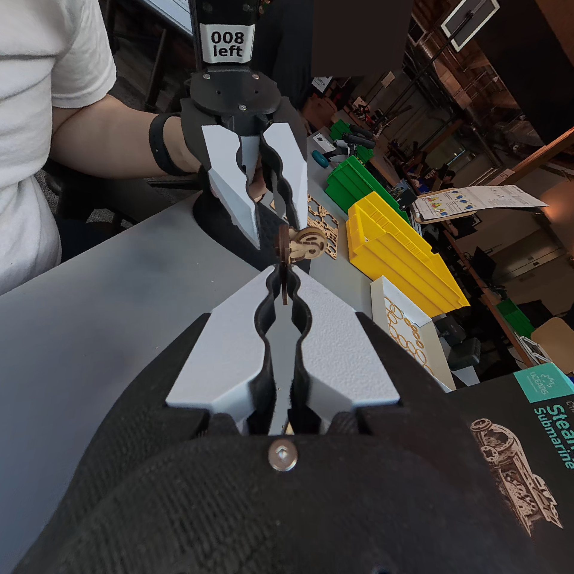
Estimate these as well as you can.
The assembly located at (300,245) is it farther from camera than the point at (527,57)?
no
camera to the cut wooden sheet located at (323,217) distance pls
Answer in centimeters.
57.2 cm
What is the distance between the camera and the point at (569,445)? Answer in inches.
9.2 in
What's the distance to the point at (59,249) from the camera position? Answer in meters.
0.268 m
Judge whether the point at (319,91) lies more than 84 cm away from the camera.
yes
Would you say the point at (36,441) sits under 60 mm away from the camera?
no
